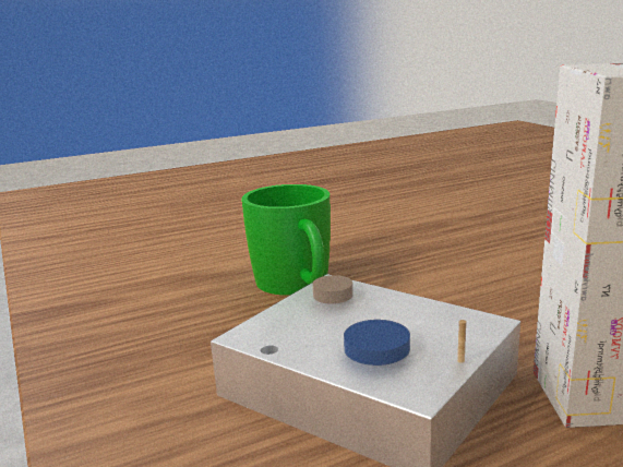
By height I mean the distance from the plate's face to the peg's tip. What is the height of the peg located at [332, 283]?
1.0 centimeters
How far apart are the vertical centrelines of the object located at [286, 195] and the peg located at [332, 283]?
13.3 centimeters
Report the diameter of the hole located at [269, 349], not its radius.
1.1 centimeters
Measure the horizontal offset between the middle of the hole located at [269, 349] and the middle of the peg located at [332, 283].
8.7 centimeters
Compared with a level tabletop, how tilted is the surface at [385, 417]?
90 deg
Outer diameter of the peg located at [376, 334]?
4.1 centimeters
